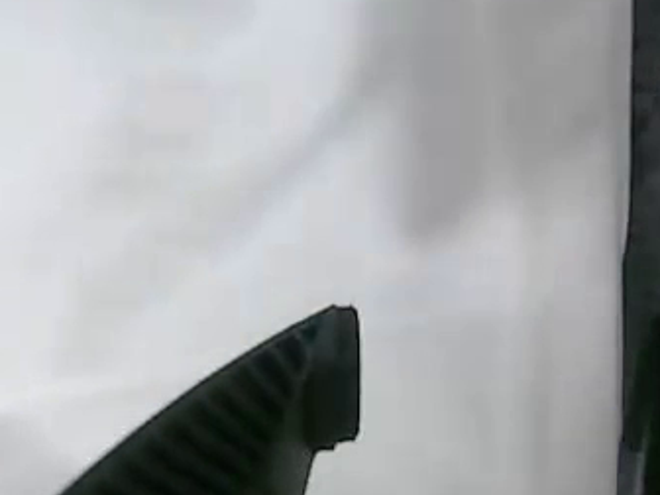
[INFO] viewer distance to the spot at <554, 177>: 14.1 centimeters.
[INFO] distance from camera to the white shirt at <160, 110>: 14.2 centimeters.
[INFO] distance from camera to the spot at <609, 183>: 14.0 centimeters.
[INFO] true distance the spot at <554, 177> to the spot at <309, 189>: 4.0 centimeters.
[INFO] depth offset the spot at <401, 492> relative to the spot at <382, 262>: 2.3 centimeters.
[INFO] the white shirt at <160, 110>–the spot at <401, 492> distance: 8.6 centimeters.
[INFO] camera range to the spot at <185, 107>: 14.2 centimeters.
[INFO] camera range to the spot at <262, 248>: 15.2 centimeters.
